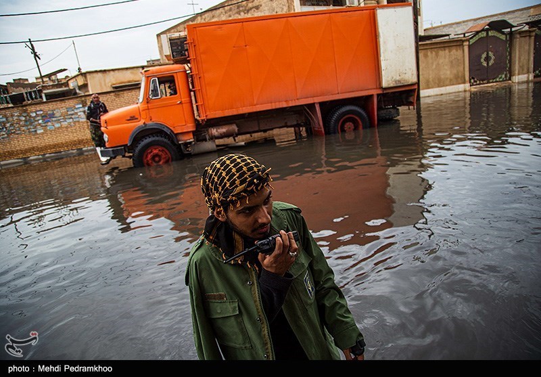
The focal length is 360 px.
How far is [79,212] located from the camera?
6.47 m

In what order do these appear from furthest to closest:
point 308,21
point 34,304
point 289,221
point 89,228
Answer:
point 308,21 → point 89,228 → point 34,304 → point 289,221

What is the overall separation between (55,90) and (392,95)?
18.4m

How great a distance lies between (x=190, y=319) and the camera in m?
2.83

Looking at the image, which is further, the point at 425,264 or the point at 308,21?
the point at 308,21

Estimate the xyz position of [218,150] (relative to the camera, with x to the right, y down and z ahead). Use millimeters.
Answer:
(-1813, -1327, 12516)

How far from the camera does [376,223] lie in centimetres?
410

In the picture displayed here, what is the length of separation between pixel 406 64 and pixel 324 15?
3062 millimetres

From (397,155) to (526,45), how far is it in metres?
24.3

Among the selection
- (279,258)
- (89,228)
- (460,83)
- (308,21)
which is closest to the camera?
(279,258)

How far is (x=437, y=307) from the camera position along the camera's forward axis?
254 centimetres

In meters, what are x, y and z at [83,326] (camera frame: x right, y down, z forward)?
(-1.56, 1.15, 2.98)

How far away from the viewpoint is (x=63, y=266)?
420cm

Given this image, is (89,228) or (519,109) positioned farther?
(519,109)

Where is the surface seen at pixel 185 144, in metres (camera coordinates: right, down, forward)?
(-2.55, -1.32, 10.73)

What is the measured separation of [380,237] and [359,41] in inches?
354

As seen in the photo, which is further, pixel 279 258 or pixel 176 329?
pixel 176 329

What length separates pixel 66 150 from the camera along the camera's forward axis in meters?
18.3

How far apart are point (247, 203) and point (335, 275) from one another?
203 centimetres

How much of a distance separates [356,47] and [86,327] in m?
10.6

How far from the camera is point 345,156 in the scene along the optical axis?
782 cm

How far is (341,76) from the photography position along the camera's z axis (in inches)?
436

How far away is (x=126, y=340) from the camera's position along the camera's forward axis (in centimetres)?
273
